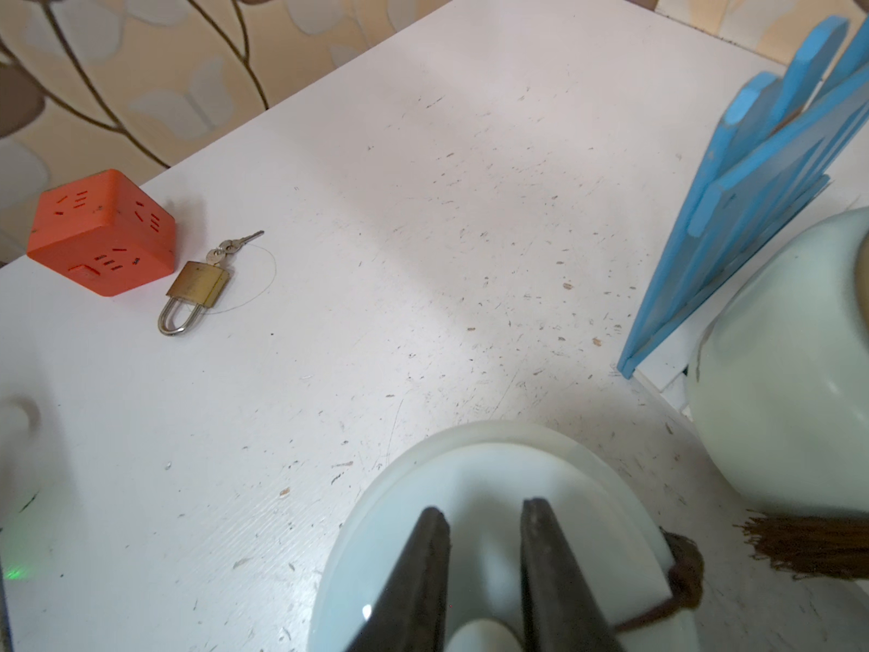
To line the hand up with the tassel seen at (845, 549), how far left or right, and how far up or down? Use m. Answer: right: 0.126, down: 0.035
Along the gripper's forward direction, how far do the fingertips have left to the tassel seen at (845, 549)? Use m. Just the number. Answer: 0.018
